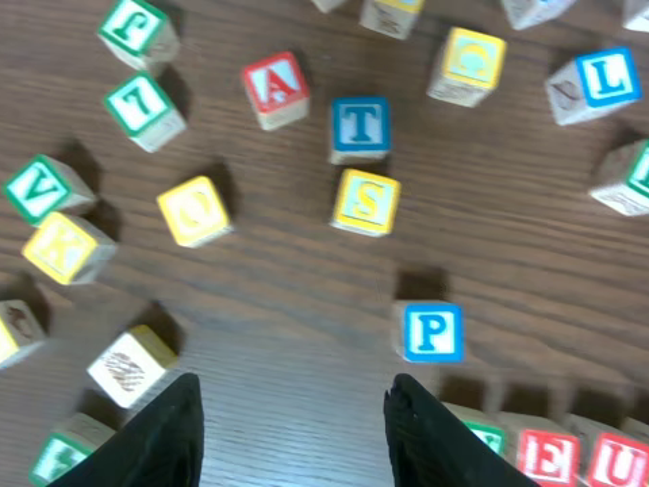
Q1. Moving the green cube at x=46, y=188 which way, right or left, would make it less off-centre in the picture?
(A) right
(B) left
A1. A

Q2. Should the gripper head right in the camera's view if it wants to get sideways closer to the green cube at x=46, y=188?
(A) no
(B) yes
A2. A

